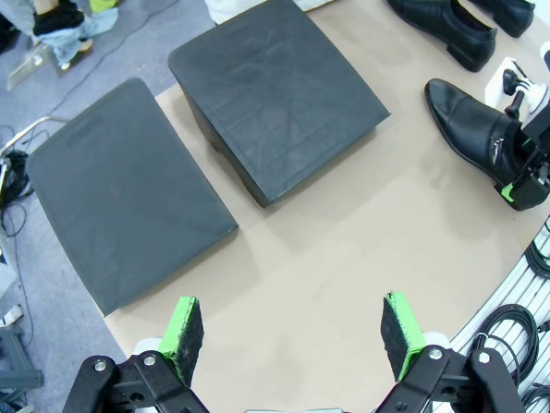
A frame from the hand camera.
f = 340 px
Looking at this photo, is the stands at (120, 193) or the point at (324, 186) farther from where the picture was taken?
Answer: The point at (324, 186).
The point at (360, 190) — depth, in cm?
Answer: About 47.5 cm.
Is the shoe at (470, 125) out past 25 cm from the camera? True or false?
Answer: True.
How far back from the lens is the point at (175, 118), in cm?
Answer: About 52.2 cm.
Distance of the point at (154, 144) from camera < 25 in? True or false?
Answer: True.
